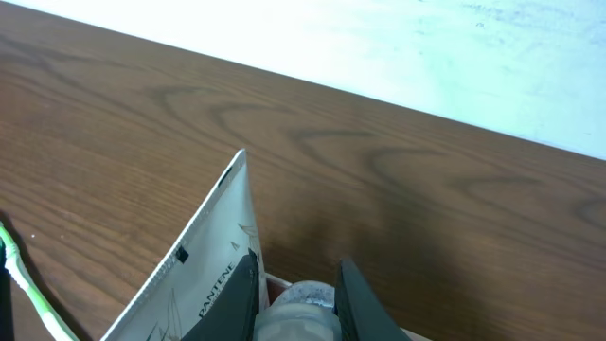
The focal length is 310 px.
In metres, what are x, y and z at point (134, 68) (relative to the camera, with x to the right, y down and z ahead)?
(-0.234, -0.143, 0.433)

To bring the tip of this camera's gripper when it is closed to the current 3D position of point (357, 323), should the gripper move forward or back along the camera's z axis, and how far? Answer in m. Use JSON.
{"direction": "back", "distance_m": 0.035}

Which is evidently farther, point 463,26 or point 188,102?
point 188,102

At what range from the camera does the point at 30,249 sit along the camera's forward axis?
0.934ft

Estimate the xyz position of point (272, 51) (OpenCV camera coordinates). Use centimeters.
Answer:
(-3.8, -15.9, 41.5)

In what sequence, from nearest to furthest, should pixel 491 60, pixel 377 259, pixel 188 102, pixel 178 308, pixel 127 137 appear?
pixel 178 308
pixel 377 259
pixel 491 60
pixel 127 137
pixel 188 102

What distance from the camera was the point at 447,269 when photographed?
11.73 inches

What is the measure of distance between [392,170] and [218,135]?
21.2 centimetres

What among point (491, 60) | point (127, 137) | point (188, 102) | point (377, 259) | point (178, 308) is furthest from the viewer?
point (188, 102)

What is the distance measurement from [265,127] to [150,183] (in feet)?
0.48

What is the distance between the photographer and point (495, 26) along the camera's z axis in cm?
30.4

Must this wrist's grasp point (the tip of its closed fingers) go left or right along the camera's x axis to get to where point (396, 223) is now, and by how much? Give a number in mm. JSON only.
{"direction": "right", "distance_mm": 101}

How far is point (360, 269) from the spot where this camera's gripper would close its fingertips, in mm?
215

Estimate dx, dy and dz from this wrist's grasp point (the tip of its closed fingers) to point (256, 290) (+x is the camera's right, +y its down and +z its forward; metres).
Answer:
(-0.010, -0.006, -0.022)

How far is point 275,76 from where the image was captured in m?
0.44

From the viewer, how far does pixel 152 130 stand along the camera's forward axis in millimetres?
372

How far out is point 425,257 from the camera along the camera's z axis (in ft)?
0.99

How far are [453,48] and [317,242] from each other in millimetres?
256

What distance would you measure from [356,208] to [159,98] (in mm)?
290

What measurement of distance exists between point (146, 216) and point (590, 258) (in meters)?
0.46

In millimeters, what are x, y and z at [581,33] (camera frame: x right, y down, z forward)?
(264, -127, 286)

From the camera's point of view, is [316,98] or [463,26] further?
[316,98]

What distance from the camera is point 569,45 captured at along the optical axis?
0.974 feet

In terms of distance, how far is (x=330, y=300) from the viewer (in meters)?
0.08

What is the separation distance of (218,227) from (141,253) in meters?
0.23

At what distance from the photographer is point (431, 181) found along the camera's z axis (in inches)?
13.94

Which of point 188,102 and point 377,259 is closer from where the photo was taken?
point 377,259
